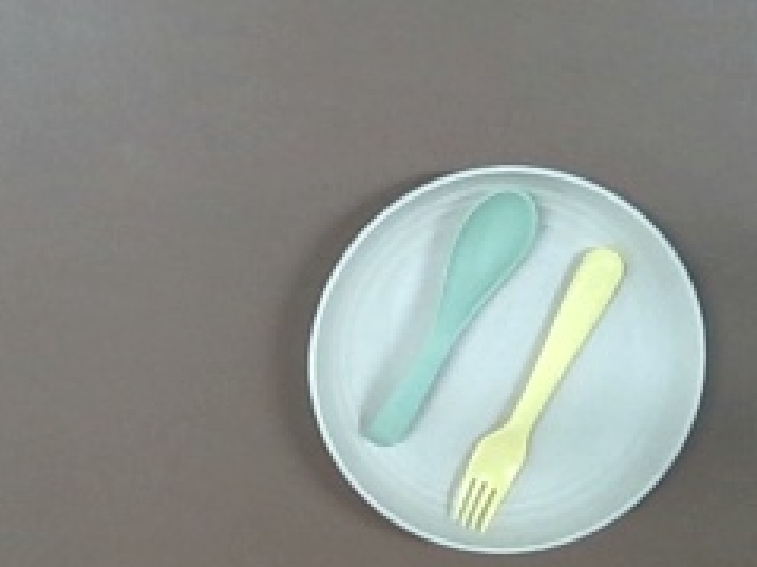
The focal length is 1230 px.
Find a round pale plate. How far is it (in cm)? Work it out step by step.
Position in the image: (612, 435)
Edge pixels: (311, 340), (702, 379)
Apparent span = sqrt((702 - 311)^2 + (379 - 340)^2) = 393 px
True span: about 19.9 cm
Depth = focal length * true span / apparent span = 1230 * 19.9 / 393 = 62.3 cm
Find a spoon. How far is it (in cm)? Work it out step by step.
Position in the image: (498, 232)
Edge pixels: (392, 445), (517, 195)
Apparent span = sqrt((517 - 392)^2 + (445 - 195)^2) = 280 px
True span: about 14.2 cm
Depth = focal length * true span / apparent span = 1230 * 14.2 / 280 = 62.4 cm
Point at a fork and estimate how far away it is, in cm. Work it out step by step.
Position in the image: (498, 454)
Edge pixels: (463, 525), (609, 248)
Apparent span = sqrt((609 - 463)^2 + (525 - 248)^2) = 313 px
True span: about 16.1 cm
Depth = focal length * true span / apparent span = 1230 * 16.1 / 313 = 63.3 cm
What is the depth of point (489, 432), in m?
0.64
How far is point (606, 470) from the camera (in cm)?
64.0
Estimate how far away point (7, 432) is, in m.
0.65
